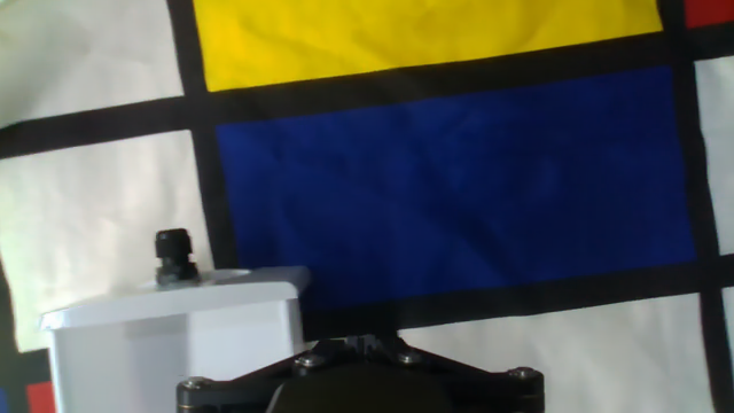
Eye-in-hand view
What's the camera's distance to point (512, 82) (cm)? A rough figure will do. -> The camera is 41cm from point (512, 82).
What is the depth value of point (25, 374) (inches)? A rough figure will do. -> Roughly 17in.
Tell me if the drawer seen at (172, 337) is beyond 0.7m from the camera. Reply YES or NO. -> NO
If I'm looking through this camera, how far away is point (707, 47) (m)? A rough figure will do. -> Close to 0.41m.
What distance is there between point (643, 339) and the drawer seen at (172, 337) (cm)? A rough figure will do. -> I get 38cm.
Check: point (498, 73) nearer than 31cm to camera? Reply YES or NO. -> NO
